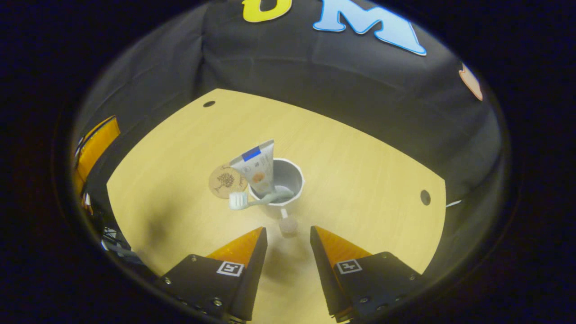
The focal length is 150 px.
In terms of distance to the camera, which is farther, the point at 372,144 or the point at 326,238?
the point at 372,144

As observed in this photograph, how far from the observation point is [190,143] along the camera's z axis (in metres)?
0.383

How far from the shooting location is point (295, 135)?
41.7 cm

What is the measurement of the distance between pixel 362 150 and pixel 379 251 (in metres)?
0.315

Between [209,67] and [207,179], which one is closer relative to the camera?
[207,179]

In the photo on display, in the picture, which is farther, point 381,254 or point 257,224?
point 257,224

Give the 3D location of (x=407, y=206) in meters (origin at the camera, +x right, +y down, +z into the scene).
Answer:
(0.319, 0.124, 0.276)

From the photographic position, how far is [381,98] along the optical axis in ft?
1.095

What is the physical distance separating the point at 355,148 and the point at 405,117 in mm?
224

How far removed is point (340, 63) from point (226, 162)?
0.475 m

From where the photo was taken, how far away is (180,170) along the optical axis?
0.323m

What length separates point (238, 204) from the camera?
11.2cm

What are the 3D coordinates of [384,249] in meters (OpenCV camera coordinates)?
(0.213, 0.211, 0.217)

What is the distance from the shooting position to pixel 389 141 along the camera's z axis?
1.396 feet

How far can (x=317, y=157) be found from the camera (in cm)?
36.8

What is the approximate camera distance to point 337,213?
279 millimetres

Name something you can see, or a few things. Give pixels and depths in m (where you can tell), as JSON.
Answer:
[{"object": "toothpaste", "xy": [259, 164], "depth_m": 0.149}, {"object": "handle", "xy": [286, 223], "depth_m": 0.165}, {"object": "cup", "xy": [281, 186], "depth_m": 0.292}, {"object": "light wooden desktop", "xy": [360, 158], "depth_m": 0.372}, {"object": "coaster", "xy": [224, 181], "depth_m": 0.314}, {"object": "toothbrush", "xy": [252, 200]}]

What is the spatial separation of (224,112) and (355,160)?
19.55 inches
